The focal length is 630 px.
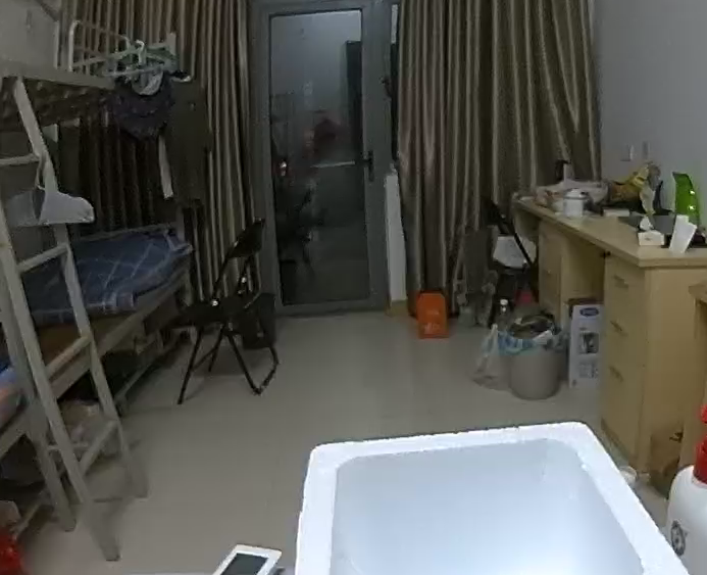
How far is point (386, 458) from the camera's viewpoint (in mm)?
359

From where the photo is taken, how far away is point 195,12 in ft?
11.46

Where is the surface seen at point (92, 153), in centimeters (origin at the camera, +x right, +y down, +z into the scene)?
(-169.3, -87.8, 370.1)

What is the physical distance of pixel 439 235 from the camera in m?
3.69

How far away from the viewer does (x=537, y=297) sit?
303.3 cm

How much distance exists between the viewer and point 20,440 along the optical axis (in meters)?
2.09

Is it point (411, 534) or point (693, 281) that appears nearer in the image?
point (411, 534)

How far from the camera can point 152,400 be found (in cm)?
290.4

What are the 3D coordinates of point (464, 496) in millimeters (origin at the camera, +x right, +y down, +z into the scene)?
(65, 127, 362)

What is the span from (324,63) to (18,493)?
2892 mm

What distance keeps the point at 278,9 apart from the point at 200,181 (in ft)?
3.83

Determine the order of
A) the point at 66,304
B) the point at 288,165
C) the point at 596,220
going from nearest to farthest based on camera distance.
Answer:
1. the point at 596,220
2. the point at 66,304
3. the point at 288,165

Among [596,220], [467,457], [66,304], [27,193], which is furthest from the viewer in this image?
[66,304]

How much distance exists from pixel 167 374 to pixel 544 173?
2437 mm

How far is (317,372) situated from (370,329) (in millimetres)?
672

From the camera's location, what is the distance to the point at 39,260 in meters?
1.69

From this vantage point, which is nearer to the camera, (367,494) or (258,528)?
(367,494)

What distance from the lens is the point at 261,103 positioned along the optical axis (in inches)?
148.45

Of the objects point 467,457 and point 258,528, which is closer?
point 467,457

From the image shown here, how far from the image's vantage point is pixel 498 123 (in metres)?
3.59

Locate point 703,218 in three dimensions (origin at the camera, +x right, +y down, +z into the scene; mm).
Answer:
(1409, -330, 2292)

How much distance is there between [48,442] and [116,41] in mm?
2541

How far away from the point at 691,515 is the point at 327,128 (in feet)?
12.20
